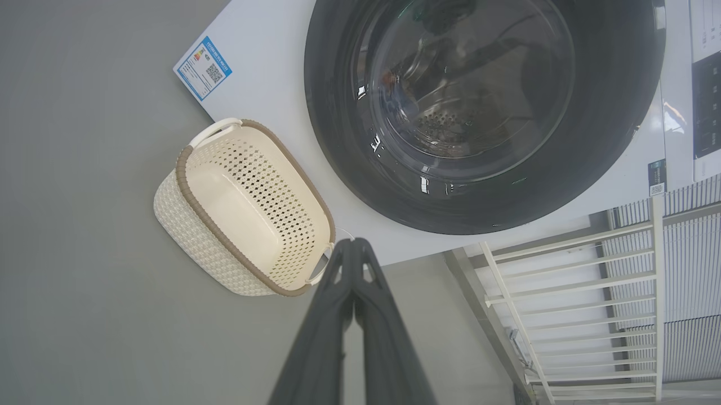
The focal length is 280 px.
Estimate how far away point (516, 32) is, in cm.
36.1
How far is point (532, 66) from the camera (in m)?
0.372
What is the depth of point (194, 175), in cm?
49.0
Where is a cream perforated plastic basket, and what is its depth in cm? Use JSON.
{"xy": [241, 210], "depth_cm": 55.6}
